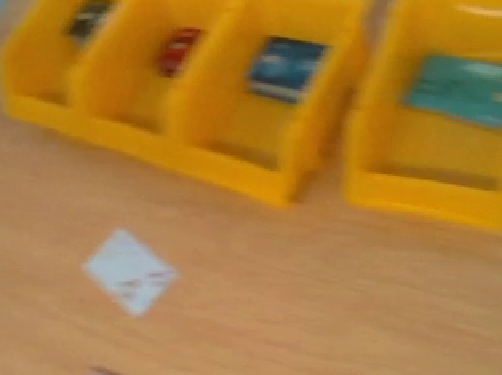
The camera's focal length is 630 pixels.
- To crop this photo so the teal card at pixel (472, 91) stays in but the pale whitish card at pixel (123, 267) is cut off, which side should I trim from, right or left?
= left
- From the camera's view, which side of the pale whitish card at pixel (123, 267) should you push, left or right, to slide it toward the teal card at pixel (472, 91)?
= left
